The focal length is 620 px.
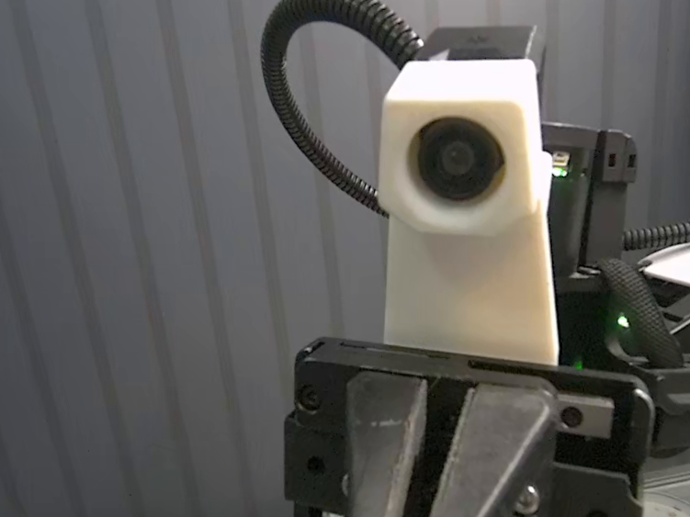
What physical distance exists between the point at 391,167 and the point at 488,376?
0.199 feet

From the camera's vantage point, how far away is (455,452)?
138 millimetres

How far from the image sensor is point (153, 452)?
61.4 cm

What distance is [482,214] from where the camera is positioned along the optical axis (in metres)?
0.14

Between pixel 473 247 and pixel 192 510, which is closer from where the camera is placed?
pixel 473 247

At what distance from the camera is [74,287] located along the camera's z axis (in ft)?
1.87

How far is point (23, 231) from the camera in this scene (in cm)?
55.6

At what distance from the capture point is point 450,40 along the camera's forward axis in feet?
0.49

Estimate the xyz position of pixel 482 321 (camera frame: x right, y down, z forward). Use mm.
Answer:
(40, 18, 176)

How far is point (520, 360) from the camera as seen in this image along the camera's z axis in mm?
179

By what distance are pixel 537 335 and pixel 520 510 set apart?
0.05 metres

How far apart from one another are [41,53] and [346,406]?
1.564ft

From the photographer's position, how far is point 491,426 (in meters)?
0.14

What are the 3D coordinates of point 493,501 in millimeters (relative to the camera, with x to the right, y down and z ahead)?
(32, 49, 127)

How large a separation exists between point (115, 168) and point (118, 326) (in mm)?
136

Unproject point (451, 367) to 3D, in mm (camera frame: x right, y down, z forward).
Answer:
(30, 29, 168)

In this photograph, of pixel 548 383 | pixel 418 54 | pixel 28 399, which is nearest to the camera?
pixel 418 54

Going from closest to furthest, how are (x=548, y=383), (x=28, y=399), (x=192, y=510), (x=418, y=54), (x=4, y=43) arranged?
(x=418, y=54)
(x=548, y=383)
(x=4, y=43)
(x=28, y=399)
(x=192, y=510)

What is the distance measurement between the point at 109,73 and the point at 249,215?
0.16 meters

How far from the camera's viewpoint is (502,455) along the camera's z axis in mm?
136

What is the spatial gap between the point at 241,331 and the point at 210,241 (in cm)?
8.6

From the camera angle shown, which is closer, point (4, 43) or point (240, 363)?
point (4, 43)

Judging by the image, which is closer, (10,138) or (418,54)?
(418,54)
